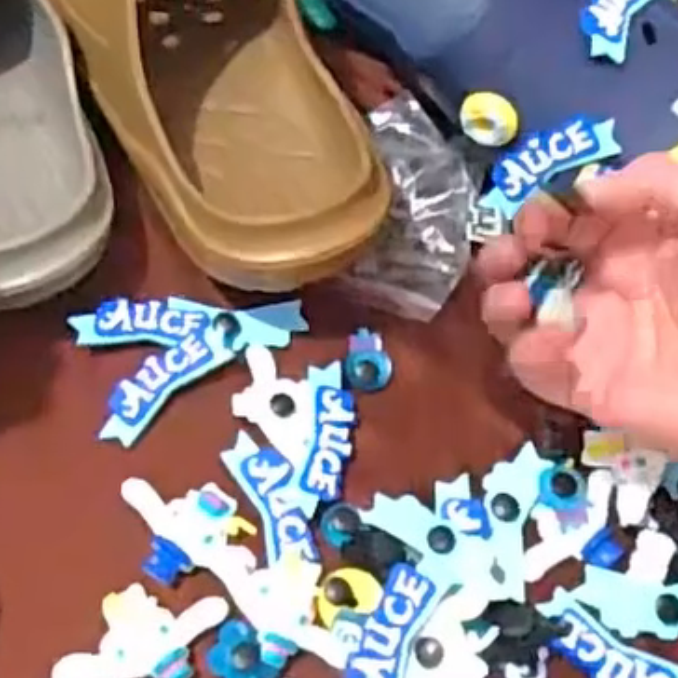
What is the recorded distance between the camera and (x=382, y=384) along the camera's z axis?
0.461 m

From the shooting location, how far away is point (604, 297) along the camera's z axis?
405 millimetres

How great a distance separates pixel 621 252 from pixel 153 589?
0.710ft

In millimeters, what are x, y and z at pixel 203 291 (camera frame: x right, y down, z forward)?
(-62, -22, 488)

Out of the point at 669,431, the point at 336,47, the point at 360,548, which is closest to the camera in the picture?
the point at 669,431

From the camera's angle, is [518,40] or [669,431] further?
[518,40]

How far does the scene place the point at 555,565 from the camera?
16.85 inches

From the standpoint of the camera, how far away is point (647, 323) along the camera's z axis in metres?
0.394

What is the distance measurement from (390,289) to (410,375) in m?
0.039

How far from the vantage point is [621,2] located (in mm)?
451

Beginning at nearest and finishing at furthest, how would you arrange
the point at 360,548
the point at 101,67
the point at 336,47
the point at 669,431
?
the point at 669,431
the point at 360,548
the point at 101,67
the point at 336,47

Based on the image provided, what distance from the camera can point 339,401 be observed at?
1.474 feet

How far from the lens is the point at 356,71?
540 millimetres

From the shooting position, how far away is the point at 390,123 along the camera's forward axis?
1.699 ft

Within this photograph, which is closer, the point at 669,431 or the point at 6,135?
the point at 669,431

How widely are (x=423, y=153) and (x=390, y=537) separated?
0.190m

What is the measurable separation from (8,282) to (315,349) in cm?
13.2

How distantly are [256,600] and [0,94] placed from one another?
0.889 ft

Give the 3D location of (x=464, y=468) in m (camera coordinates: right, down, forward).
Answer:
(0.051, 0.052, 0.445)

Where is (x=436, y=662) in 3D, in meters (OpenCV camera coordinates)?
(0.035, 0.114, 0.392)

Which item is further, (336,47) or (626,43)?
(336,47)

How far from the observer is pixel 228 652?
402mm

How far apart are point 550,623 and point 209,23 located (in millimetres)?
322
